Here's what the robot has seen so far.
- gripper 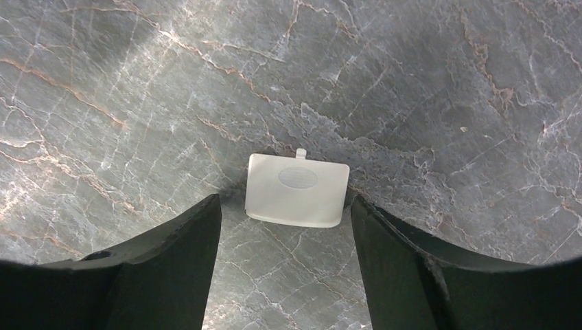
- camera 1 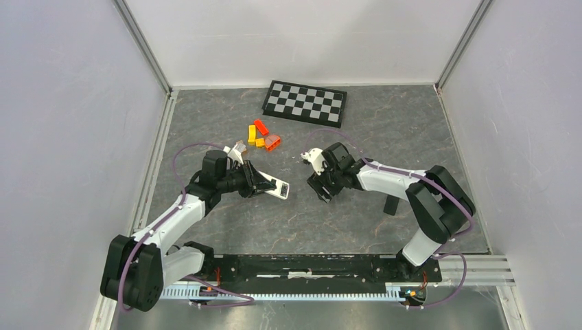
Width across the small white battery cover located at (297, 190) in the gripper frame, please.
Around 5.0 centimeters across.

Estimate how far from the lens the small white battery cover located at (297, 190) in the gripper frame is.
It's about 14.9 centimeters away.

